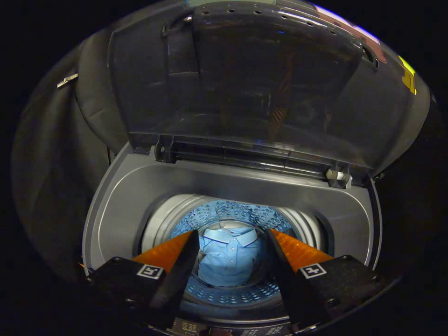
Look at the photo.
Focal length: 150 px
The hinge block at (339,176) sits 0.159 m from the camera.
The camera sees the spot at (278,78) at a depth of 0.112 m.
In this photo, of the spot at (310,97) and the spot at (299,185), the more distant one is the spot at (299,185).
